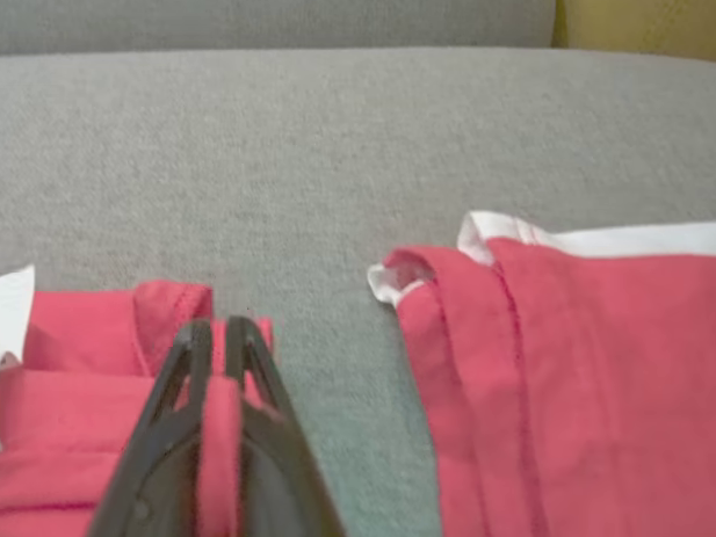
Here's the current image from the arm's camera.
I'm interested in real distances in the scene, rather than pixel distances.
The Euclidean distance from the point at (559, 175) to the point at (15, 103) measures 229 millimeters.
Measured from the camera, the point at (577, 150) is 255 millimeters away.
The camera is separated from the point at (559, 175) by 243 millimeters.
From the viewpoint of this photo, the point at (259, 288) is 187 millimeters away.
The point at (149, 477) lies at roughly 66 millimeters from the camera.
